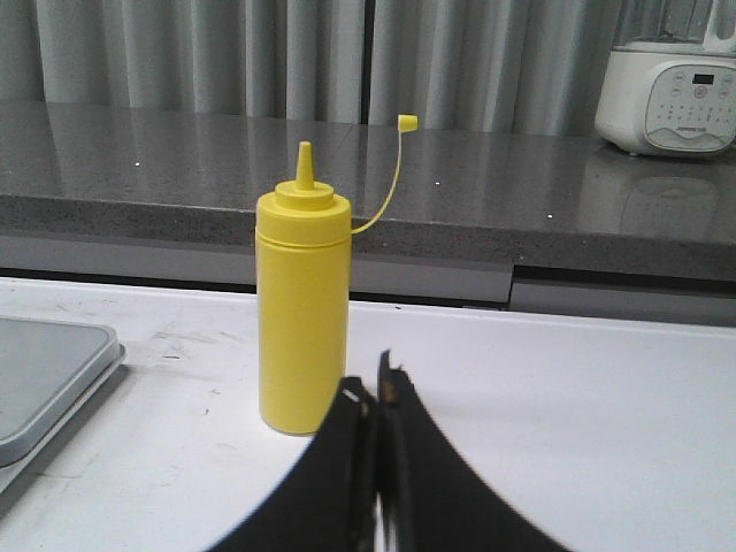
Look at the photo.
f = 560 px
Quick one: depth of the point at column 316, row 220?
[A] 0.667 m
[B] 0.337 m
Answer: B
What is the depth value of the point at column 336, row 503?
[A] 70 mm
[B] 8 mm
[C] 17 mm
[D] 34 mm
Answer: A
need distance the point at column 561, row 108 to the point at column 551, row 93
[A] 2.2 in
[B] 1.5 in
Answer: B
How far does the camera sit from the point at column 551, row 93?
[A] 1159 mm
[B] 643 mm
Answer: A
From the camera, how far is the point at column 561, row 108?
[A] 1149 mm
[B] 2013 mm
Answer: A
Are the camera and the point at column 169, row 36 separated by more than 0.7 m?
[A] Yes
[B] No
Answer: A
